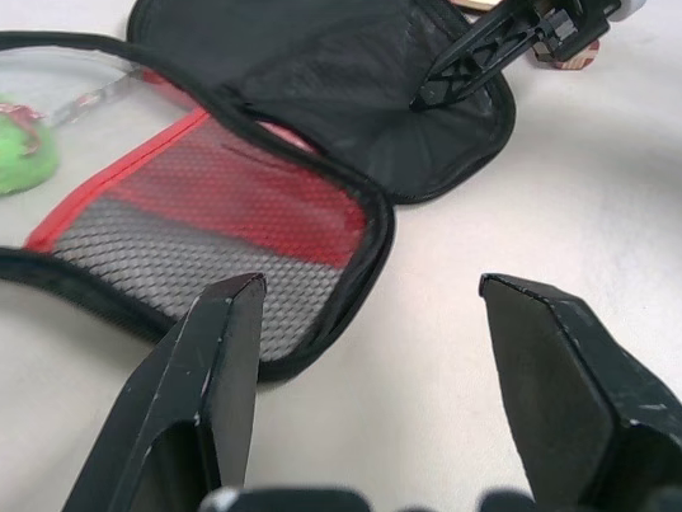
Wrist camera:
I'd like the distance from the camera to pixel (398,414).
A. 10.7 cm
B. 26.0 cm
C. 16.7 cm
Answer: C.
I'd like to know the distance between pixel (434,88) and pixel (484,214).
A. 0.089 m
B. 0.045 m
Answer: A.
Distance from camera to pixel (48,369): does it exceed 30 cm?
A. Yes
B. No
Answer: B.
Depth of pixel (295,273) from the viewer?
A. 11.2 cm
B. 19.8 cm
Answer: B.
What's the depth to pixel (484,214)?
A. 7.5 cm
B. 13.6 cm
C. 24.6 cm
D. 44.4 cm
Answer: C.
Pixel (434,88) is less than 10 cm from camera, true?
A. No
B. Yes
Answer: A.
